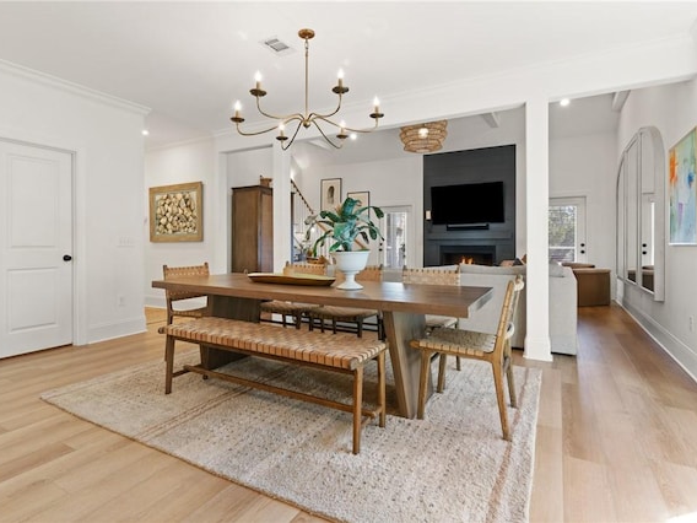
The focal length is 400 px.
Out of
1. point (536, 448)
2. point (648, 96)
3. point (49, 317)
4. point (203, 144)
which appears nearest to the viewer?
point (536, 448)

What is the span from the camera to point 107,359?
134 inches

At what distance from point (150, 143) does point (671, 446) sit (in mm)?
6695

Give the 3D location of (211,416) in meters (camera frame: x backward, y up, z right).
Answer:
(-2.22, -0.86, -0.76)

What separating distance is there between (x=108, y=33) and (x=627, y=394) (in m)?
4.33

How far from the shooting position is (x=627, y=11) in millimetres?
2691

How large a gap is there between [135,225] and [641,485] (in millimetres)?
4730

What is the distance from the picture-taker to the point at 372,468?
1.73m

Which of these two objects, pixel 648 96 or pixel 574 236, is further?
pixel 574 236

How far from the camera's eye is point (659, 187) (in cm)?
415

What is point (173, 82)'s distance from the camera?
376cm

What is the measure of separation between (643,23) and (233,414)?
3714 mm

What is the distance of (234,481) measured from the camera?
5.37 feet

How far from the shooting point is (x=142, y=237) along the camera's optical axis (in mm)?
4587

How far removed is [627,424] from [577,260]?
5.78 metres

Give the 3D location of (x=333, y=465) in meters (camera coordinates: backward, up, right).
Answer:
(-1.75, -0.89, -0.07)

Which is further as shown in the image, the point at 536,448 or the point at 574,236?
the point at 574,236

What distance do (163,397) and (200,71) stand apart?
2723 millimetres

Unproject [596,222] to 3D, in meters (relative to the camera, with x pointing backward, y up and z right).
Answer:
(-7.11, 0.67, 4.29)

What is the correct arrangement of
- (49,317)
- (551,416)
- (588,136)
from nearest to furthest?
(551,416), (49,317), (588,136)

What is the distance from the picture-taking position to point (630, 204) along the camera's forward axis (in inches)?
227

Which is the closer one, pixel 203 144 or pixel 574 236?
pixel 203 144

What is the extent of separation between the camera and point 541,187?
3491 mm
